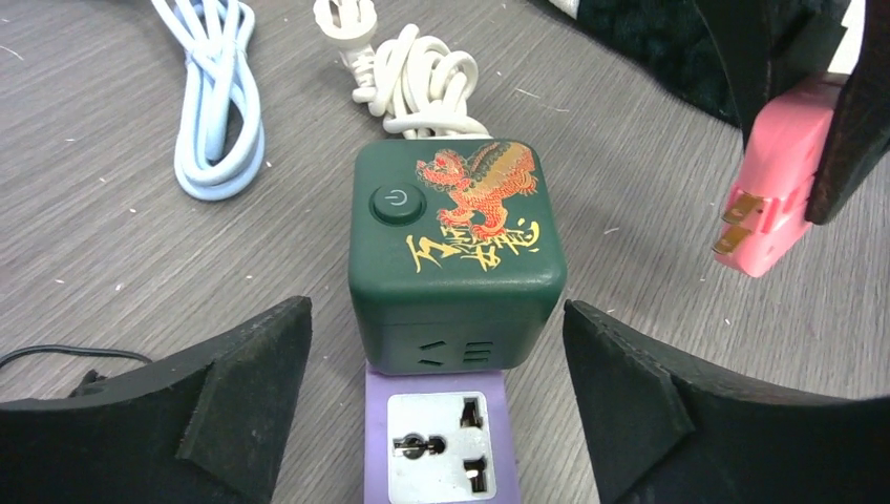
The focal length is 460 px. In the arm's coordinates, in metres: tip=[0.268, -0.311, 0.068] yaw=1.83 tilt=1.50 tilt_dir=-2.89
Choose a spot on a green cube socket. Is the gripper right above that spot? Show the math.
Green cube socket: pixel (456, 252)
Spot straight below the gripper: (437, 308)
Gap right in the picture ≈ 0.002 m
Gap up in the picture ≈ -0.007 m (measured parallel to the ground, though from here the point appears above the landing spot)
Picture right, in the arm's axes = (cos(yaw), sin(yaw)) = (cos(1.83), sin(1.83)) = (-0.256, 0.967)
Picture up, in the arm's axes = (-sin(yaw), cos(yaw)) = (-0.967, -0.256)
Move = gap right × picture right + gap up × picture up = 0.002 × (-0.256, 0.967) + (-0.007) × (-0.967, -0.256) = (0.006, 0.004) m
Goal = tip + move = (0.268, -0.311) + (0.006, 0.004) = (0.274, -0.307) m
Distance to move = √(0.006² + 0.004²) = 0.007 m
Lined up (within 0.02 m)? 0.007 < 0.02, so yes
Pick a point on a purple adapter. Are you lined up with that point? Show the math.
Purple adapter: pixel (439, 440)
Spot straight below the gripper: (437, 308)
Gap right in the picture ≈ 0.003 m
Gap up in the picture ≈ -0.036 m
Picture right, in the arm's axes = (cos(yaw), sin(yaw)) = (cos(1.83), sin(1.83)) = (-0.256, 0.967)
Picture up, in the arm's axes = (-sin(yaw), cos(yaw)) = (-0.967, -0.256)
Move = gap right × picture right + gap up × picture up = 0.003 × (-0.256, 0.967) + (-0.036) × (-0.967, -0.256) = (0.034, 0.012) m
Goal = tip + move = (0.268, -0.311) + (0.034, 0.012) = (0.302, -0.299) m
Distance to move = √(0.034² + 0.012²) = 0.036 m
Lined up (within 0.02 m)? 0.036 ≥ 0.02, so no
